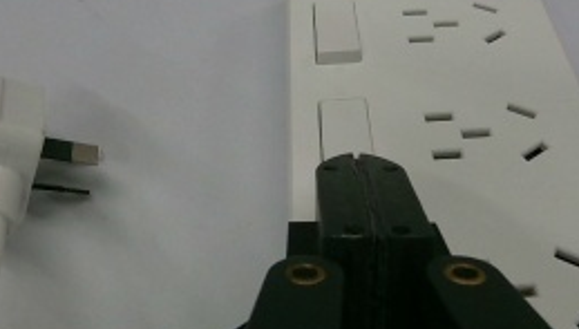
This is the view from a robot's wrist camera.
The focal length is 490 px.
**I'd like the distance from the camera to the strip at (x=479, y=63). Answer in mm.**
143 mm

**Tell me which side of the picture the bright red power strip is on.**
The power strip is white; it's on the right.

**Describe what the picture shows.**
A black gripper is positioned over a white power strip with switches and sockets, while a white plug with prongs sits at the left on a pale surface.

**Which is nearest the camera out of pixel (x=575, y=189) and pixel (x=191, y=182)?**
pixel (x=575, y=189)

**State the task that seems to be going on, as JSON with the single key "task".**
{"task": "plugging a white plug into a power strip"}

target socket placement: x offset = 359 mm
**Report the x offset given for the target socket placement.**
The x offset given for the target socket placement is 359 mm.

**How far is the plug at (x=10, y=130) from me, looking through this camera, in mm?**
130 mm

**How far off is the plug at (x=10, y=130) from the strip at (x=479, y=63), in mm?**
132 mm

